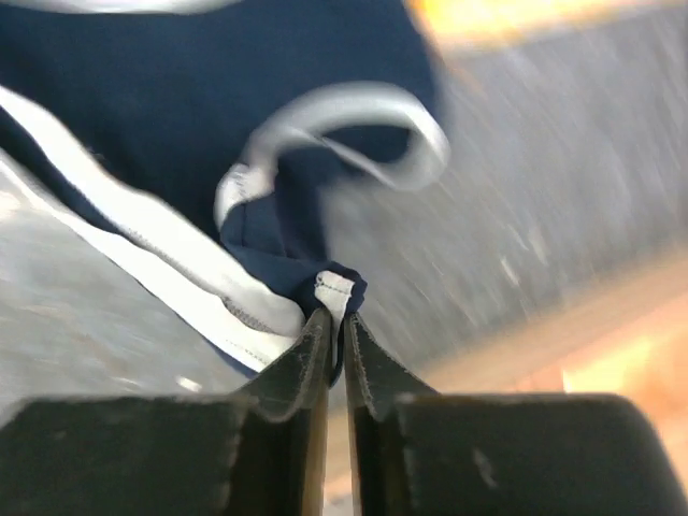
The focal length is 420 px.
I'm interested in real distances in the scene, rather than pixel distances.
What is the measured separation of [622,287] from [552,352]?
0.08 meters

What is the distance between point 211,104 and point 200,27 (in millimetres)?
29

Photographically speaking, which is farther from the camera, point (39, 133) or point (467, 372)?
point (467, 372)

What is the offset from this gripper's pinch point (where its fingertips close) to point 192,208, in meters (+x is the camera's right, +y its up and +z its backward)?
(-0.065, 0.044, -0.040)

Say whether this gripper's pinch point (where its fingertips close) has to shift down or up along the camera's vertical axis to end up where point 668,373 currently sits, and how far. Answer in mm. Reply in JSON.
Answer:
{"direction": "down", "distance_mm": 67}

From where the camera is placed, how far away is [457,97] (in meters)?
0.21

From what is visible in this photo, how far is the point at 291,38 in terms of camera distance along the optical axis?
0.562ft

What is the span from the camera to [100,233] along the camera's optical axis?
0.554ft

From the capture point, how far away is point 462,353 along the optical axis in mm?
282

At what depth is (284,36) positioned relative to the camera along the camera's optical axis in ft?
0.56

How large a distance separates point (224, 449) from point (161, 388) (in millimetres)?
227

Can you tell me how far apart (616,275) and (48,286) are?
0.34m

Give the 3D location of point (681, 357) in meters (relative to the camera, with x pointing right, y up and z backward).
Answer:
(0.247, -0.072, -0.303)

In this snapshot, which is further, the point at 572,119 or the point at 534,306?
the point at 534,306

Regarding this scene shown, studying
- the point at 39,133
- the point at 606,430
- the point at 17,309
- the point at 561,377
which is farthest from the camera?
the point at 561,377

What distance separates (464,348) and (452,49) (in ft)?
0.60

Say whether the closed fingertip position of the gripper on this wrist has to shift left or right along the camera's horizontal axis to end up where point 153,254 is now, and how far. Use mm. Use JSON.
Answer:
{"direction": "left", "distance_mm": 71}

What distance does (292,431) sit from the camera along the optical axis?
0.148ft

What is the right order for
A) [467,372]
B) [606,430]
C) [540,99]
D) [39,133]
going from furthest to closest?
[467,372] > [540,99] > [39,133] > [606,430]

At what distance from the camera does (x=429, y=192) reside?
225 millimetres

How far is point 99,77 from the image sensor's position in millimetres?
163

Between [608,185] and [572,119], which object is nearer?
[572,119]

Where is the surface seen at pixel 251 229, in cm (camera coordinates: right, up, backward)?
(-3.5, 1.1, -16.2)

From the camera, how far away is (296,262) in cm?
15.0

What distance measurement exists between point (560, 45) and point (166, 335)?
0.822 ft

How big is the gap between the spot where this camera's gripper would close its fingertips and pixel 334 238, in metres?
0.08

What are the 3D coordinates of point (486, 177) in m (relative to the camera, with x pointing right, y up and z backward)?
(0.079, 0.045, -0.230)
